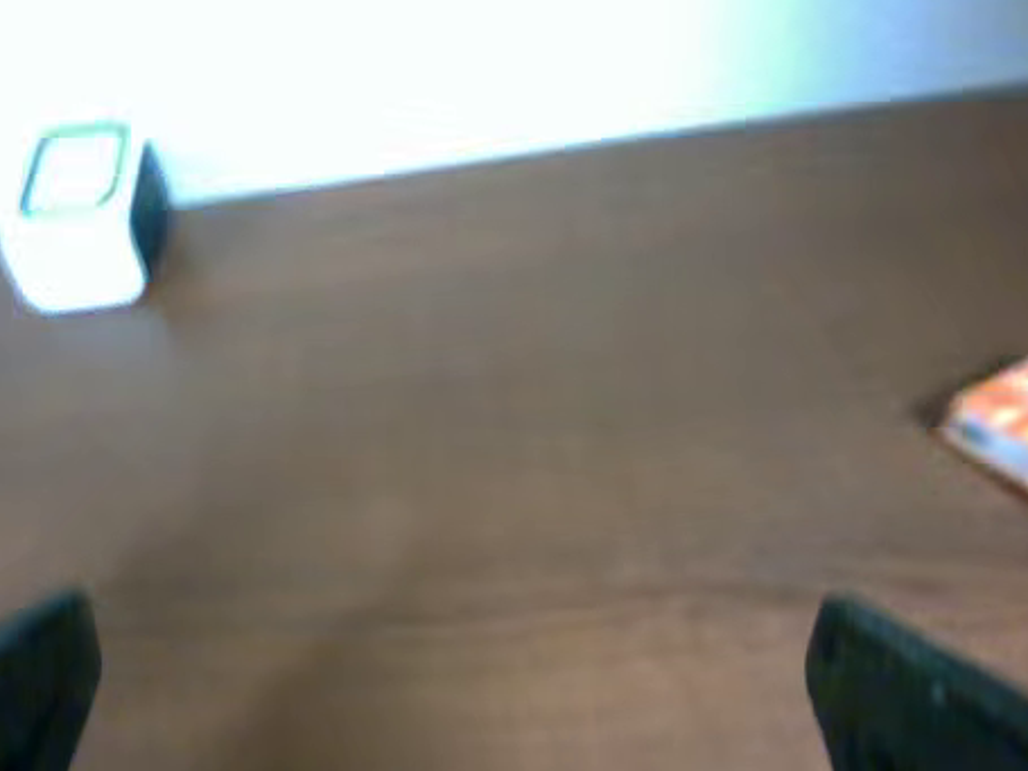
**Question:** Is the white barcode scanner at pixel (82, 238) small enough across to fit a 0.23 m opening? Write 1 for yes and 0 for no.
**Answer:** 1

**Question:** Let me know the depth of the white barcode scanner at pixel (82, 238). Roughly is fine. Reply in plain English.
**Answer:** Relative to the camera, the white barcode scanner at pixel (82, 238) sits at a depth of 19 in.

